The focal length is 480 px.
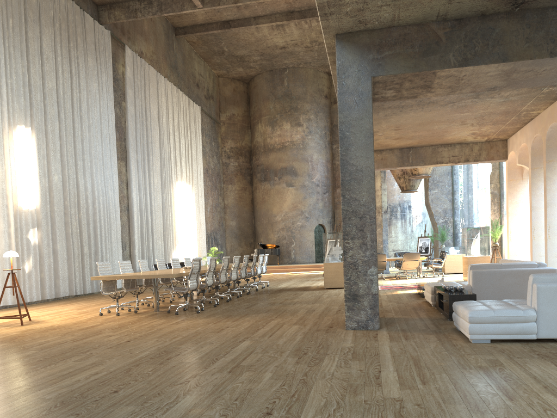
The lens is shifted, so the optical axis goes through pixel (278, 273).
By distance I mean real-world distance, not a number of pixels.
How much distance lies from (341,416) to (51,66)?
13.6 m

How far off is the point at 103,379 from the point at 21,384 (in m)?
0.70

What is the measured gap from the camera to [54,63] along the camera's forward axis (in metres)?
13.1

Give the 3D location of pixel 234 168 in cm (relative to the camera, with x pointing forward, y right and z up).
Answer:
(2882, -267, 631)

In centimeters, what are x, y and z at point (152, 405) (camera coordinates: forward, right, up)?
(346, -91, -95)

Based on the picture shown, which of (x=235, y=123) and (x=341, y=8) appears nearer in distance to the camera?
(x=341, y=8)

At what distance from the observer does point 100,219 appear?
1509 centimetres

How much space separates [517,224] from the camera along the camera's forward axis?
1307cm

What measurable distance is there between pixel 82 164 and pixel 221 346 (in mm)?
10981

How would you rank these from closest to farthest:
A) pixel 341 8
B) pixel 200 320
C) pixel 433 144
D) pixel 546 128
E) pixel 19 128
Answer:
pixel 341 8
pixel 200 320
pixel 546 128
pixel 19 128
pixel 433 144

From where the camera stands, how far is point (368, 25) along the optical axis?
19.7ft

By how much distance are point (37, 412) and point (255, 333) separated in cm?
326

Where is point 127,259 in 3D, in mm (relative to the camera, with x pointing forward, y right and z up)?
(17003, -5388, 510)

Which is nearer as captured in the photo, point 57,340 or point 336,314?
point 57,340

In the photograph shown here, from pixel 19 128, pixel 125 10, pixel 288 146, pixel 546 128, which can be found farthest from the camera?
pixel 288 146

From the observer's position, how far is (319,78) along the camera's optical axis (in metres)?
27.9

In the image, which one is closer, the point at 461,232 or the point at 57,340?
the point at 57,340

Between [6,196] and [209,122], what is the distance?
656 inches

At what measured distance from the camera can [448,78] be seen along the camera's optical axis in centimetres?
628

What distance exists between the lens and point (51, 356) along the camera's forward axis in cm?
537

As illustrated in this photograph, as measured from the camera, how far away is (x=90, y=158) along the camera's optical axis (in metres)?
14.7

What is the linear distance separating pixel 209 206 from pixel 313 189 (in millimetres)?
6146

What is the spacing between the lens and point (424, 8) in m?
5.61
